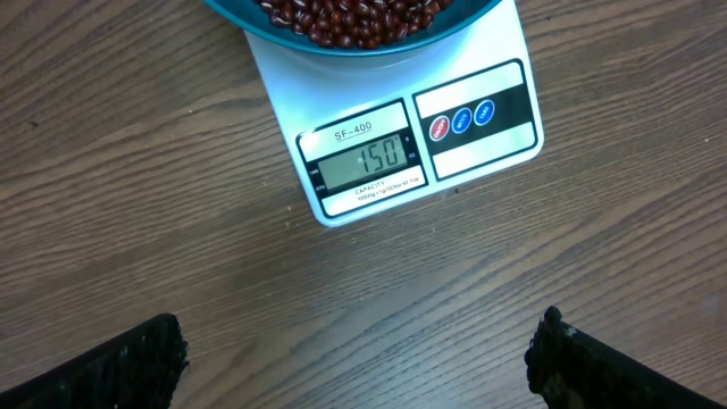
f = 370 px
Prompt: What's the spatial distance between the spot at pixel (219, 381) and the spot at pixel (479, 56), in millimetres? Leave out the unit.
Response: 280

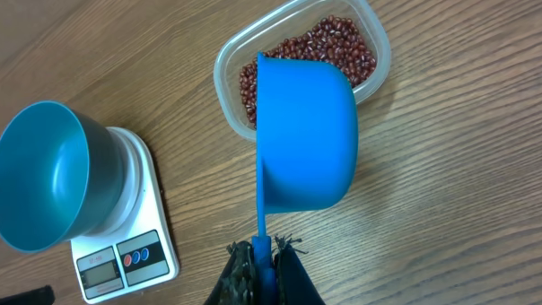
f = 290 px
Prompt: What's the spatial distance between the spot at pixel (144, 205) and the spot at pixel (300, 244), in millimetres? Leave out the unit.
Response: 198

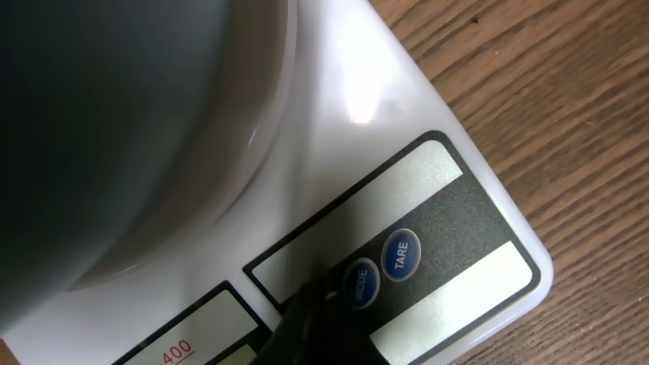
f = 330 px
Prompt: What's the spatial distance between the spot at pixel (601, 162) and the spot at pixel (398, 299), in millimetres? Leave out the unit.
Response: 79

